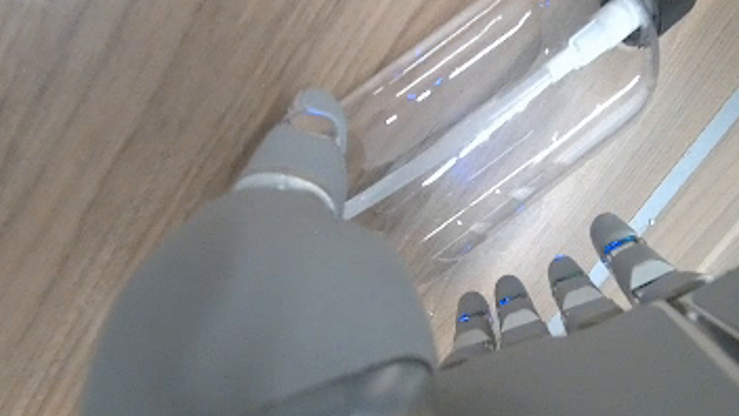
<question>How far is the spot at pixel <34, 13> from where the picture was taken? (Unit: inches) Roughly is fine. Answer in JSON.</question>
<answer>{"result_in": 6}</answer>
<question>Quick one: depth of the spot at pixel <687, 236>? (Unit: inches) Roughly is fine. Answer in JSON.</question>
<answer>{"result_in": 12}</answer>
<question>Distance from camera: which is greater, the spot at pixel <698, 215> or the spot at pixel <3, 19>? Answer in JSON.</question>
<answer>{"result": "spot at pixel <698, 215>"}</answer>
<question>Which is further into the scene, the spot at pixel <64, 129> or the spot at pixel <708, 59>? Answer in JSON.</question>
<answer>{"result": "spot at pixel <708, 59>"}</answer>
